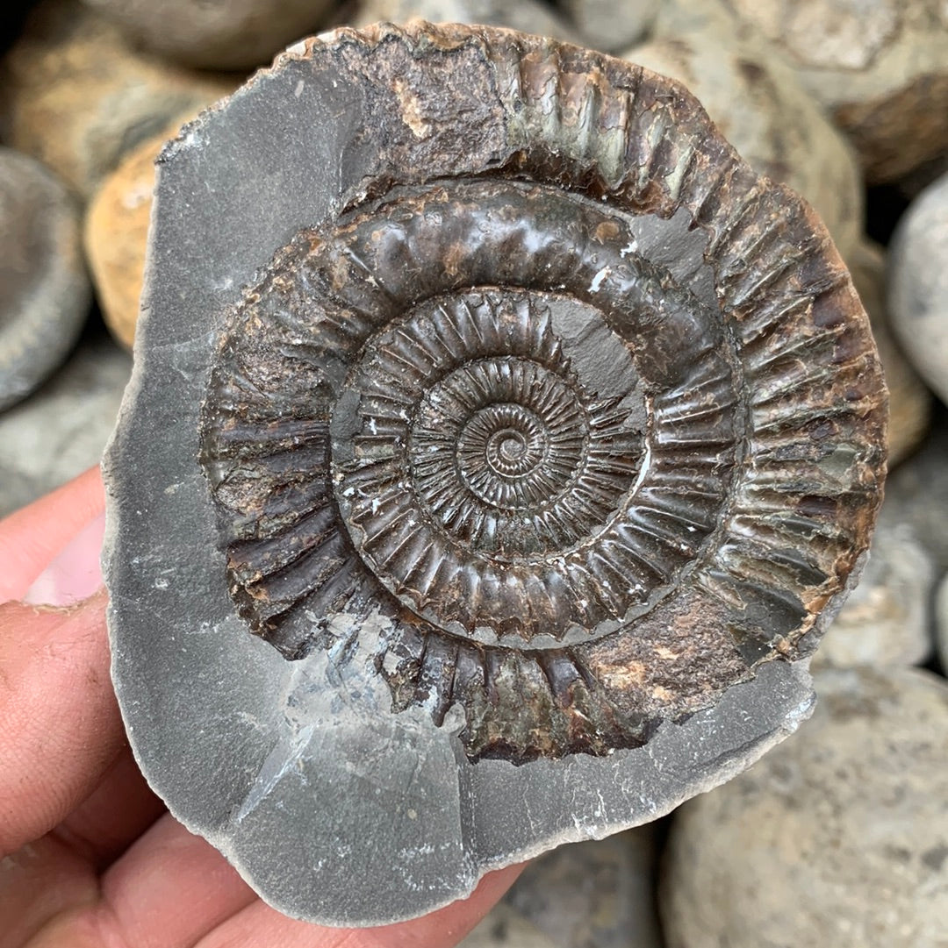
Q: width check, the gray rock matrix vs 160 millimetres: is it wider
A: no
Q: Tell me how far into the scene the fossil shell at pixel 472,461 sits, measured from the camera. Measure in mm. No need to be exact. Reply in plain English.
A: The range from the camera to the fossil shell at pixel 472,461 is 152 millimetres.
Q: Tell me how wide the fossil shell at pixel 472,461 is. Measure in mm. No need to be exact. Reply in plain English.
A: The span of the fossil shell at pixel 472,461 from edge to edge is 85 millimetres.
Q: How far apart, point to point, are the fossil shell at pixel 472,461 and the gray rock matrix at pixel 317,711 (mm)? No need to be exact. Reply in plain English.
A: Measured point to point, the fossil shell at pixel 472,461 and the gray rock matrix at pixel 317,711 are 34 millimetres apart.
